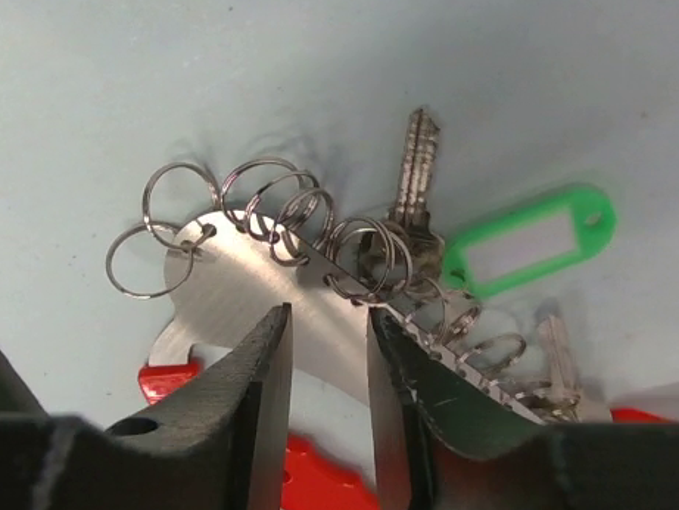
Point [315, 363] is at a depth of 0.183 m.
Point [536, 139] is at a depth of 0.150 m.
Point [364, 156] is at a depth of 0.153 m.
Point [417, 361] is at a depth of 0.102 m.
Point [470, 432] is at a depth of 0.070 m.
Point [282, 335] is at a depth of 0.124 m.
